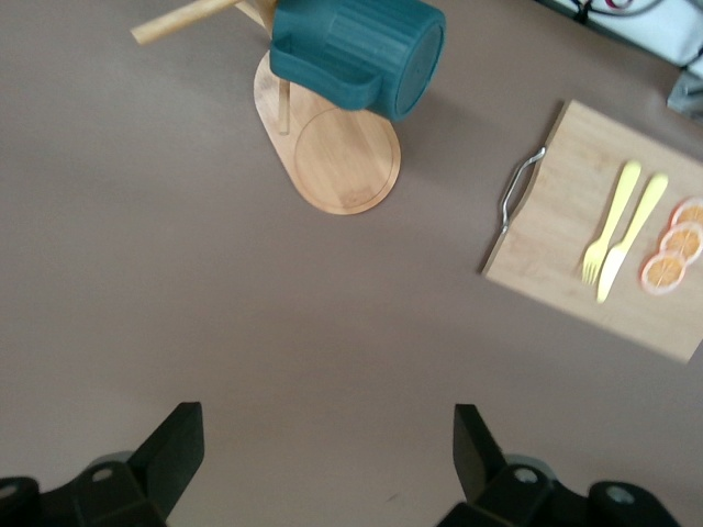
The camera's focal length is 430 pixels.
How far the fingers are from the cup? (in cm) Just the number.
22.1
